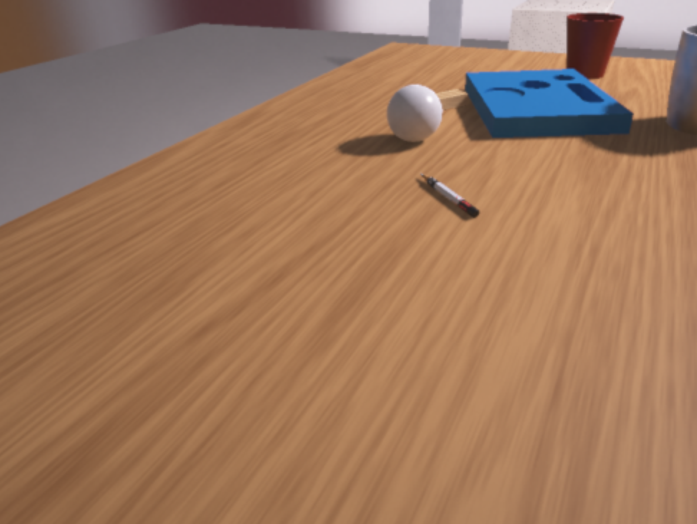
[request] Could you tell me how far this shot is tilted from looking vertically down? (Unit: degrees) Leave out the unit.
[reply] 57
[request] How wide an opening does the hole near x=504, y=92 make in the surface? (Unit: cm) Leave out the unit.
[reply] 4.7
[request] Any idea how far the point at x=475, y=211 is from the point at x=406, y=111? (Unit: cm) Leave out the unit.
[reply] 15.8
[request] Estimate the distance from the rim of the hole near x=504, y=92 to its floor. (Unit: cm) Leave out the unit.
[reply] 0.4
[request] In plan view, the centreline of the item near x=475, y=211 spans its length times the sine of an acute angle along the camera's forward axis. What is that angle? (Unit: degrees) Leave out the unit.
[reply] 67
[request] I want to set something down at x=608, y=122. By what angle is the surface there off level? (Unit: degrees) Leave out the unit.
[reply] 90
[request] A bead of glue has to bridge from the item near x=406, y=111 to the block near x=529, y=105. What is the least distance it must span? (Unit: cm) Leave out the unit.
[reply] 5.4
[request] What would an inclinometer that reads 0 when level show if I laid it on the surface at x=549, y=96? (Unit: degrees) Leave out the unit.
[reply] 2
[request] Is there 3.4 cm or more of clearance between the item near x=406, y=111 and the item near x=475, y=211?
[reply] yep
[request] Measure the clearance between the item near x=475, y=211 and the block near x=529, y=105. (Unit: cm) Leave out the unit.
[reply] 12.4
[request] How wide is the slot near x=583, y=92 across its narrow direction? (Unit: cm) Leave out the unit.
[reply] 2.3
